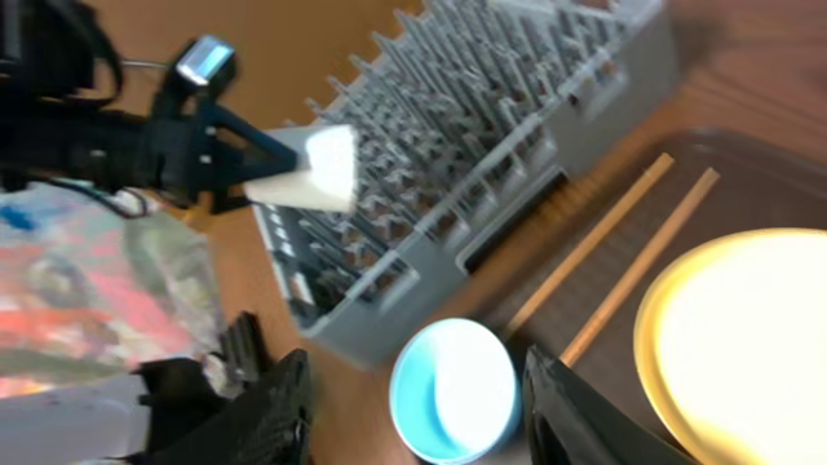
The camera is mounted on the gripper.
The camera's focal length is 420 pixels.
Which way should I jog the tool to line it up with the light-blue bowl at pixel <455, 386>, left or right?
right
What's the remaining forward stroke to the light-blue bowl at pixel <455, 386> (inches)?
9.2 inches
